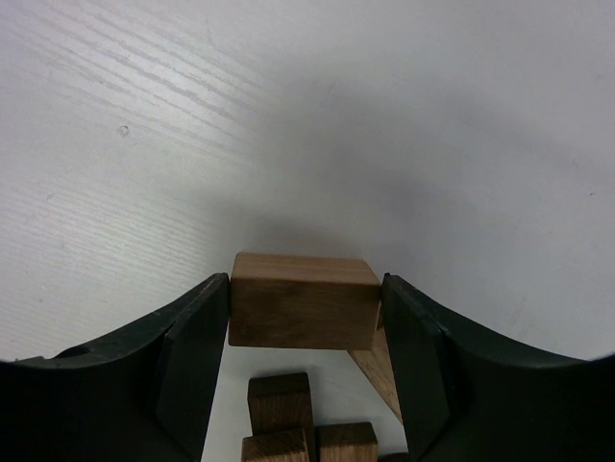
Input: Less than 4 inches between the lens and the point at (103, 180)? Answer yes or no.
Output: No
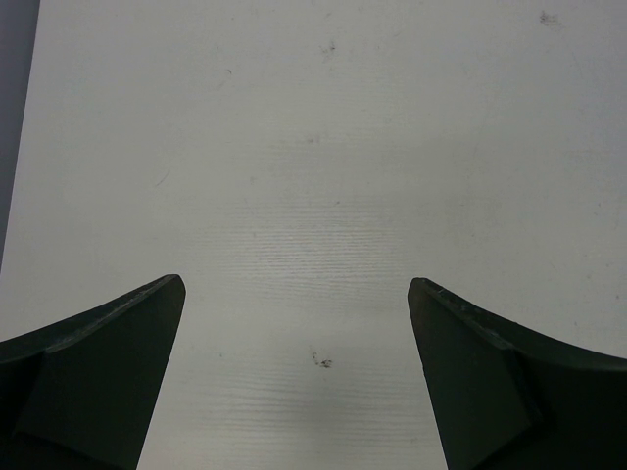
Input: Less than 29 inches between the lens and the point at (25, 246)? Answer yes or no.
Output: Yes
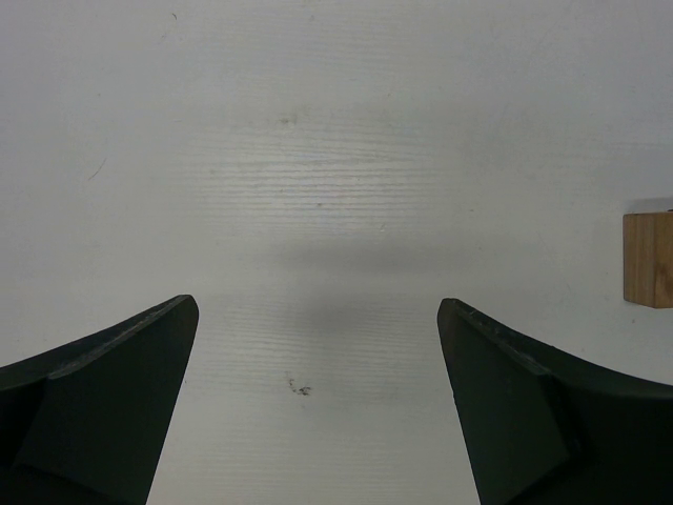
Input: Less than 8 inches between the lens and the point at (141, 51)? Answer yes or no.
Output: No
